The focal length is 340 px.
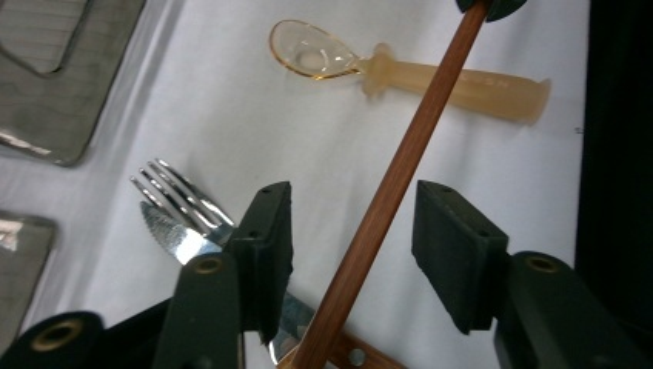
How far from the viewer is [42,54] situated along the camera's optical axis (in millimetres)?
147

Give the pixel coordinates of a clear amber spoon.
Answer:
(408, 65)

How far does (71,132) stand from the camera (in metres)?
0.167

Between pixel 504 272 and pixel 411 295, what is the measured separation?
0.261 ft

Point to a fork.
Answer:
[182,203]

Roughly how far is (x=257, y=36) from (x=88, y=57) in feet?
0.283

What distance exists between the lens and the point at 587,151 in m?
0.150

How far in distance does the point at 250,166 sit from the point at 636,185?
18.8cm

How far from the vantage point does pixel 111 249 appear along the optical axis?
164mm

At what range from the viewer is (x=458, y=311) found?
7.6cm

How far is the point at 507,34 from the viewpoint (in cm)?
16.7

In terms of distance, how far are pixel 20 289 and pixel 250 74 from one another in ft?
0.491

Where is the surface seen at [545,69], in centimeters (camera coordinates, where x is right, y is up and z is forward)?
(10.6, 5.5, 15.9)

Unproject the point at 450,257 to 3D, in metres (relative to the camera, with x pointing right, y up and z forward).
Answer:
(0.029, -0.017, 0.078)

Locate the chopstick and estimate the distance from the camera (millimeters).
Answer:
(385,200), 76 millimeters

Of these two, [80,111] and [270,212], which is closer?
[270,212]

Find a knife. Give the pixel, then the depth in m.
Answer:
(173, 234), 0.152 m

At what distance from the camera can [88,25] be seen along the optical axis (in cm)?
16.5

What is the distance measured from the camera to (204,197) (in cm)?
16.4

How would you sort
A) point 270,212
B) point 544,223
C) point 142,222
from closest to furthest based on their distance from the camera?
point 270,212
point 544,223
point 142,222
